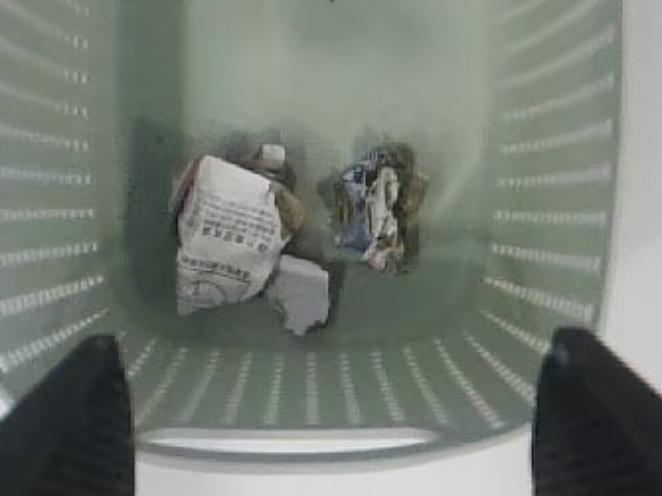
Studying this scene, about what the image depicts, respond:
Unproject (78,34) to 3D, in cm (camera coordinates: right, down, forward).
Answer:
(-7.8, -6.6, 29.5)

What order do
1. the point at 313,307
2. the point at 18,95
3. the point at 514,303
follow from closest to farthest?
the point at 18,95 → the point at 514,303 → the point at 313,307

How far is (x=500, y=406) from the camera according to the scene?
24.4cm

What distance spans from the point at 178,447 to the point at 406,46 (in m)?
0.15

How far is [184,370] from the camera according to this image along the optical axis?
0.29 meters

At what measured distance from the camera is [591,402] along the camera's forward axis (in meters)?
0.10

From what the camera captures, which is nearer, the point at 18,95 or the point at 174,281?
the point at 18,95

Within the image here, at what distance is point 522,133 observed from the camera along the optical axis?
0.967ft

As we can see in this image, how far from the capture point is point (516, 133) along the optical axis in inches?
11.72

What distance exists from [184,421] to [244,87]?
0.389ft

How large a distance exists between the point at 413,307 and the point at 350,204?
39 mm

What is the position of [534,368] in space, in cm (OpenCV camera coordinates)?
(5.2, 3.0, 25.0)

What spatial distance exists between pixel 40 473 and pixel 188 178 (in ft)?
0.70

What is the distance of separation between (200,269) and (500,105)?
0.11 m

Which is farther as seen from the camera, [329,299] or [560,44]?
[329,299]

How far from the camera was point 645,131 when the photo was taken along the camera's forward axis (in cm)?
31.7

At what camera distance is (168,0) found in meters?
0.31

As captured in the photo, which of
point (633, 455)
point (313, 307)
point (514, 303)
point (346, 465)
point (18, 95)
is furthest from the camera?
point (313, 307)

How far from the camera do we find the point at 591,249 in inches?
9.37

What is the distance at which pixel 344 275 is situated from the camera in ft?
1.03

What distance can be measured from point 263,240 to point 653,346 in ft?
0.43

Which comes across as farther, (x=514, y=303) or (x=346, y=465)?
(x=514, y=303)

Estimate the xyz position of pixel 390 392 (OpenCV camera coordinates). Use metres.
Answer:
(0.016, 0.039, 0.270)
